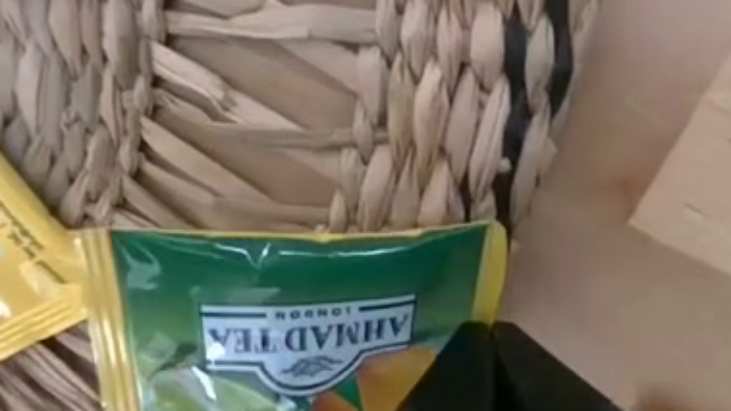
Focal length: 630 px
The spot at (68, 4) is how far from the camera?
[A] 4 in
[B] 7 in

A

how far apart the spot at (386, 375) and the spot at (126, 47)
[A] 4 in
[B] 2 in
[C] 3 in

C

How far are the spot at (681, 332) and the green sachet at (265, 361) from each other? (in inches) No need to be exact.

3 in

